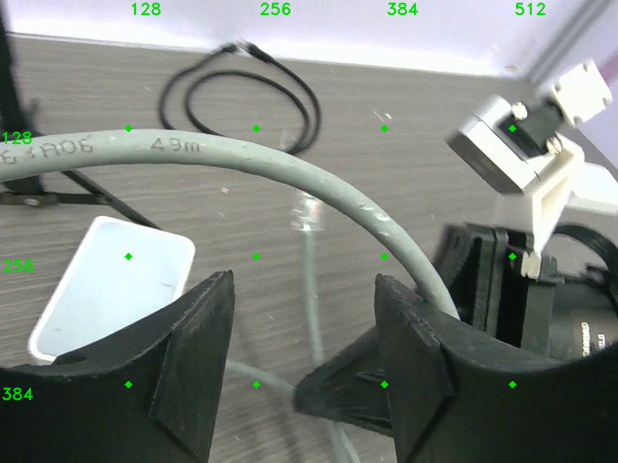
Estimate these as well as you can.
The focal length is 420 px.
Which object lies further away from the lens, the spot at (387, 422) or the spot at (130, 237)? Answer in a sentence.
Comparing the spot at (387, 422) with the spot at (130, 237), the object at greater depth is the spot at (130, 237).
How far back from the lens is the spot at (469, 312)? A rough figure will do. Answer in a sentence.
Relative to the camera, the spot at (469, 312) sits at a depth of 0.18 m.
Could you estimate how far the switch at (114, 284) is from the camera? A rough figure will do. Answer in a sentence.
The scene depth at the switch at (114, 284) is 0.26 m.
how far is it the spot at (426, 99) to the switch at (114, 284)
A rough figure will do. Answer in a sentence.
The distance of the spot at (426, 99) from the switch at (114, 284) is about 0.48 m.
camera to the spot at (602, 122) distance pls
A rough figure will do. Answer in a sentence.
The spot at (602, 122) sits 0.69 m from the camera.
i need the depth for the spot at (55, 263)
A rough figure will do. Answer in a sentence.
The camera is separated from the spot at (55, 263) by 0.28 m.
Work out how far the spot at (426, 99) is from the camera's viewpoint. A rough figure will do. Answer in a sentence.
Along the camera's viewing axis, the spot at (426, 99) is 0.59 m out.
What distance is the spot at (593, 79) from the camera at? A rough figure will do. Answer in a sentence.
Measured from the camera, the spot at (593, 79) is 0.16 m away.
